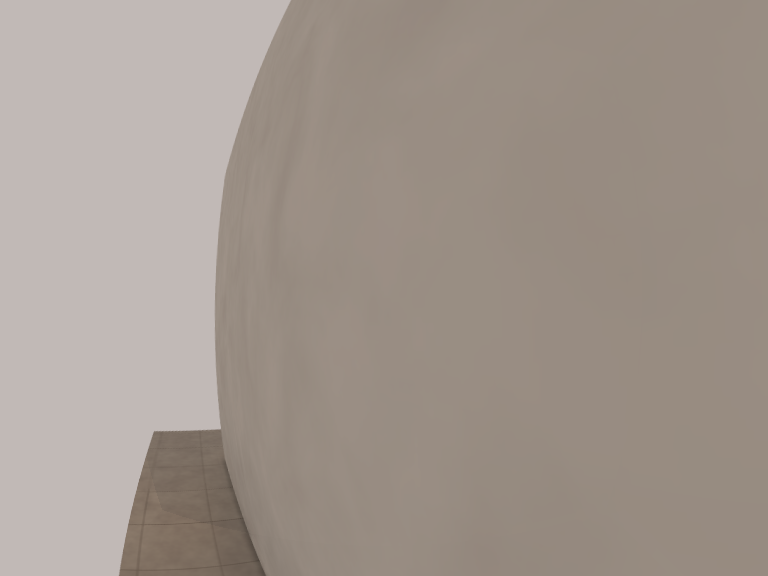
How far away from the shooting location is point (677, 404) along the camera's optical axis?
8.6cm

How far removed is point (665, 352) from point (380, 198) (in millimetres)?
242

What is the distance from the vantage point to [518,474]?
0.148 metres

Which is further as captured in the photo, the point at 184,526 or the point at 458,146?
the point at 184,526

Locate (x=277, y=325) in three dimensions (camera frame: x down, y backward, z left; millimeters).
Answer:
(68, -574, 194)

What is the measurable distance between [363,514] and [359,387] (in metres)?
0.145

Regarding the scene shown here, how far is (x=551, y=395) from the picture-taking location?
13.9 centimetres

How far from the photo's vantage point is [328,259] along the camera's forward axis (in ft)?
1.230

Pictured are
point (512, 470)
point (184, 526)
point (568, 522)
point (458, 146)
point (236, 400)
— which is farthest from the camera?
point (184, 526)

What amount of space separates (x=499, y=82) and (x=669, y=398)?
0.627 ft

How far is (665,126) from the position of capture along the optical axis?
89 mm

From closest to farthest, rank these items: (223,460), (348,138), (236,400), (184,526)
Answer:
(348,138), (236,400), (184,526), (223,460)

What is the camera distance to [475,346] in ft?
0.603

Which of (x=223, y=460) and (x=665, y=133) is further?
(x=223, y=460)

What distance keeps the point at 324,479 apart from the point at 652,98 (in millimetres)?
482

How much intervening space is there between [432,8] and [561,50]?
162 millimetres

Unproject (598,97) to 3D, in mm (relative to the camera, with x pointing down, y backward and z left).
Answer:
(-91, -115, -102)

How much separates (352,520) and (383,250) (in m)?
0.302

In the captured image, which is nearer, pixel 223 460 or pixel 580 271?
pixel 580 271

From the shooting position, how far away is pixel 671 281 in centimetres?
9.3

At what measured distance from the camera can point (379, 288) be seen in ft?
0.908

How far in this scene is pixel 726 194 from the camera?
2.78 inches

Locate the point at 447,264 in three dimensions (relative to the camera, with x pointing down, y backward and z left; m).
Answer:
(-0.015, -0.207, -0.041)
